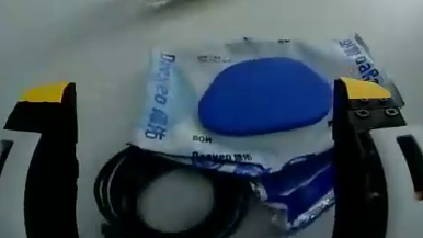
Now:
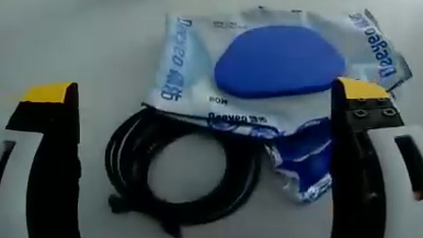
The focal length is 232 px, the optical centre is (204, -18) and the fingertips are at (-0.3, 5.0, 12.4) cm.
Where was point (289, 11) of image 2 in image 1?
[276, 41]
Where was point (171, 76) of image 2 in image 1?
[154, 114]
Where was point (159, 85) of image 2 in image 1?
[143, 124]
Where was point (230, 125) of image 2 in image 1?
[215, 164]
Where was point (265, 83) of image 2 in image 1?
[251, 120]
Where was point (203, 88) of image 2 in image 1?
[186, 126]
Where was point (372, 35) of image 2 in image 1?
[362, 64]
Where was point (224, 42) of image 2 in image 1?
[208, 77]
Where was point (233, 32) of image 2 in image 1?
[218, 66]
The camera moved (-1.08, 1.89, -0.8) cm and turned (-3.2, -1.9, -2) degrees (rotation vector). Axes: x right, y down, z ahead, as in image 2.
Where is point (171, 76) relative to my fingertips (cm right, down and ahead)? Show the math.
Same point in image 1: (154, 114)
Lens distortion: too large to triangulate
Depth ~ 16.9 cm
Right of the camera ~ -2.6 cm
Down from the camera ~ 7.3 cm
From the fingertips = (right, down, depth) - fingertips = (-2.6, 7.3, 16.9) - (-0.3, 5.0, 12.4) = (-2.3, 2.3, 4.5) cm
Would the fingertips close on that exact spot? no
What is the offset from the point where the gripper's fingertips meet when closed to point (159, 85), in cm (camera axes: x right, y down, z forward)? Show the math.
Same point in image 1: (143, 124)
Lens distortion: too large to triangulate
Depth ~ 15.9 cm
Right of the camera ~ -3.4 cm
Down from the camera ~ 7.7 cm
From the fingertips = (right, down, depth) - fingertips = (-3.4, 7.7, 15.9) - (-0.3, 5.0, 12.4) = (-3.1, 2.7, 3.5) cm
Would the fingertips close on that exact spot? no
